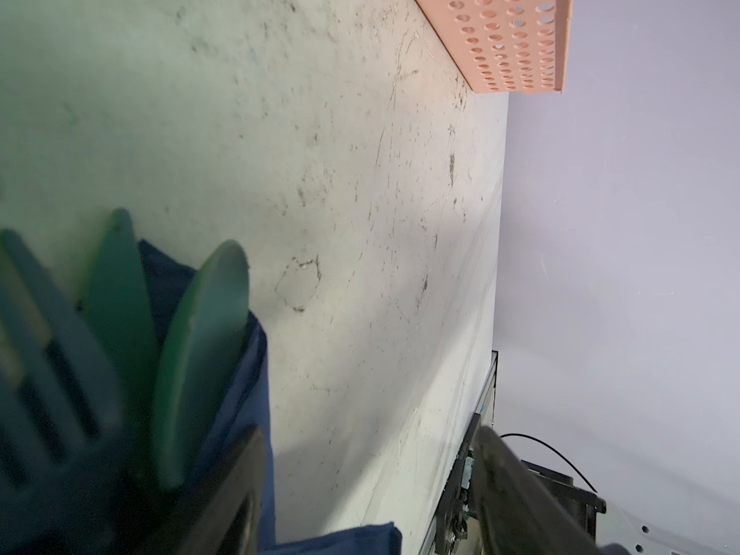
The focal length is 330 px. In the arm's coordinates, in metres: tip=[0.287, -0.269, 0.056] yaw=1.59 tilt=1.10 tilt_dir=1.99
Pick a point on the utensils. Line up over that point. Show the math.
Utensils: at (197, 356)
Spot straight below the gripper: (262, 409)
Gap right in the picture ≈ -0.033 m
Gap up in the picture ≈ 0.034 m
Picture right, in the arm's axes = (cos(yaw), sin(yaw)) = (cos(1.59), sin(1.59)) = (-0.019, 1.000)
Picture up, in the arm's axes = (-sin(yaw), cos(yaw)) = (-1.000, -0.019)
Move = gap right · picture right + gap up · picture up = -0.033 · (-0.019, 1.000) + 0.034 · (-1.000, -0.019) = (-0.033, -0.034) m
Goal = tip + move = (0.287, -0.269) + (-0.033, -0.034) = (0.254, -0.303) m
Length of the move = √((-0.033)² + (-0.034)²) = 0.047 m
Lined up to begin with (within 0.02 m)? 0.047 ≥ 0.02, so no
